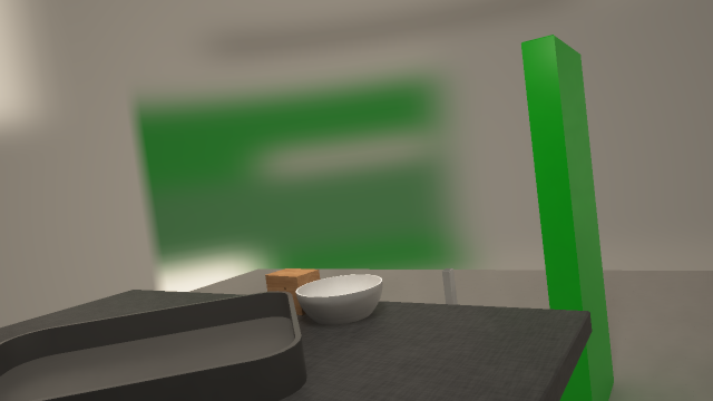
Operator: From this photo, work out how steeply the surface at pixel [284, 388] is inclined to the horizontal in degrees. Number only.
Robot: 90
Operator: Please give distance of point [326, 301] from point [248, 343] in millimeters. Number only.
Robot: 121
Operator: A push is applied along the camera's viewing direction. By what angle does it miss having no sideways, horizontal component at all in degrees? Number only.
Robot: 87
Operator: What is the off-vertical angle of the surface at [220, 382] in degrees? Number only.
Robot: 0
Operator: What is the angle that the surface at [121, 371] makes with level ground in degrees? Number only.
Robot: 0
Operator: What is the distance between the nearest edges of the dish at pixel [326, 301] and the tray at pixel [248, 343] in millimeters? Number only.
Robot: 7
